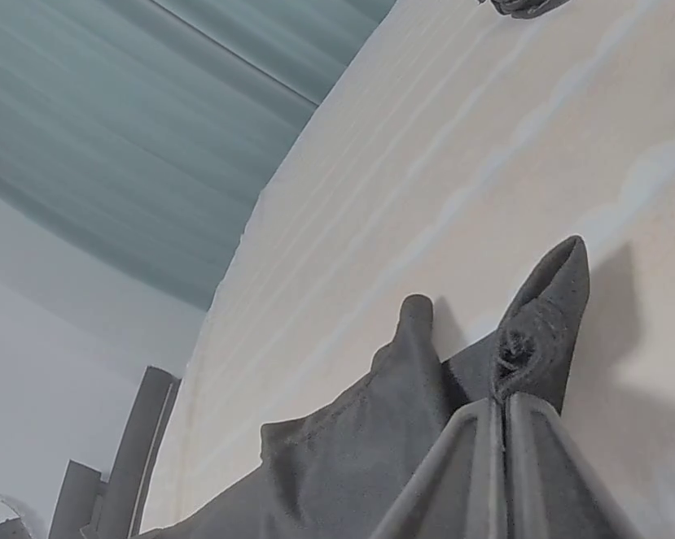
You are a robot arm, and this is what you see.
Can you tell me whether pixel (587, 36) or pixel (285, 396) is closer to the camera?
A. pixel (285, 396)
B. pixel (587, 36)
B
Can you tell me whether pixel (519, 205) or pixel (207, 125) is closer to the camera?
A. pixel (207, 125)
B. pixel (519, 205)
B
Can you tell me whether pixel (111, 282) or pixel (622, 184) is closer to the camera?
A. pixel (622, 184)
B. pixel (111, 282)
A
Depth estimate for pixel (148, 11), please.
A. 34 in
B. 61 in
B
So how far is pixel (519, 205) from pixel (111, 282)?
A. 67 in
B. 110 in
B
Could you work out the distance between pixel (587, 36) and pixel (622, 184)?
A. 16 in
B. 8 in
C. 31 in
D. 4 in
D
What's the 3D distance pixel (148, 11) to pixel (285, 396)?
A. 71 in
B. 19 in
C. 37 in
D. 138 in
A
